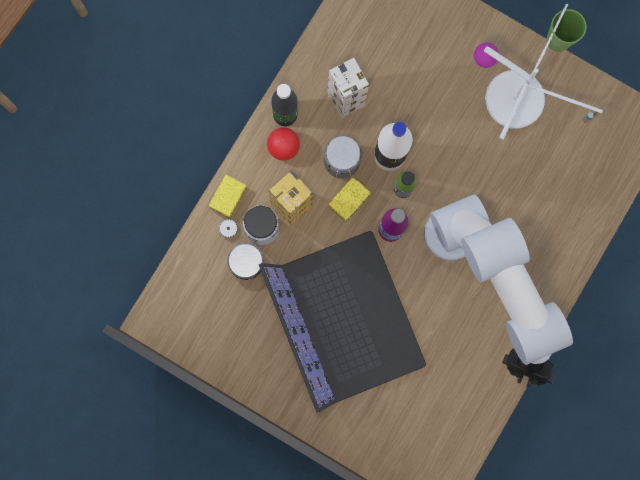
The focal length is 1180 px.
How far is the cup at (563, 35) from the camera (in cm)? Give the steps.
True size ≈ 10.2 cm
Endpoints: (556, 51), (576, 11)
Apparent size = √((576 - 556)² + (51 - 11)²) = 45 px
Distance = focal length · true size / apparent size = 1180 · 10.2 / 45 = 267.5 cm
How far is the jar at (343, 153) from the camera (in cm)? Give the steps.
True size ≈ 10.0 cm
Endpoints: (343, 136), (343, 178)
Apparent size = 178 - 136 = 42 px
Distance = focal length · true size / apparent size = 1180 · 10.0 / 42 = 281.0 cm
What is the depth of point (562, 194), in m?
2.826
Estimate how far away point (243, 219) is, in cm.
271.4
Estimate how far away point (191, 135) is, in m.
3.710
